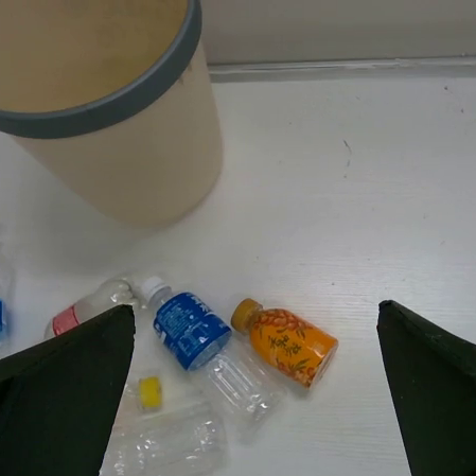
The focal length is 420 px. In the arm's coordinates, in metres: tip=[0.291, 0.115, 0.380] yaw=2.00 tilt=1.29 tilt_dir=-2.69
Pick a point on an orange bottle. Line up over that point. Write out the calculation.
Orange bottle: pixel (284, 341)
Spot straight below the gripper: (292, 400)
Offset right in the picture ≈ -0.004 m
Offset up in the picture ≈ 0.054 m
Picture right, in the arm's axes = (cos(yaw), sin(yaw)) = (cos(2.00), sin(2.00)) = (-0.416, 0.909)
Picture up, in the arm's axes = (-sin(yaw), cos(yaw)) = (-0.909, -0.416)
Move = offset right · picture right + offset up · picture up = -0.004 · (-0.416, 0.909) + 0.054 · (-0.909, -0.416) = (-0.047, -0.026) m
Target = tip + move = (0.291, 0.115) + (-0.047, -0.026) = (0.244, 0.089) m
Distance to move = √((-0.047)² + (-0.026)²) = 0.054 m
Lined up to begin with (within 0.02 m)? 0.054 ≥ 0.02, so no
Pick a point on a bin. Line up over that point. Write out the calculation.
Bin: pixel (141, 159)
Spot straight below the gripper: (292, 400)
Offset right in the picture ≈ -0.137 m
Offset up in the picture ≈ 0.215 m
Picture right, in the arm's axes = (cos(yaw), sin(yaw)) = (cos(2.00), sin(2.00)) = (-0.416, 0.909)
Picture up, in the arm's axes = (-sin(yaw), cos(yaw)) = (-0.909, -0.416)
Move = offset right · picture right + offset up · picture up = -0.137 · (-0.416, 0.909) + 0.215 · (-0.909, -0.416) = (-0.138, -0.214) m
Target = tip + move = (0.291, 0.115) + (-0.138, -0.214) = (0.153, -0.099) m
Distance to move = √((-0.138)² + (-0.214)²) = 0.255 m
Lined up to begin with (within 0.02 m)? 0.255 ≥ 0.02, so no
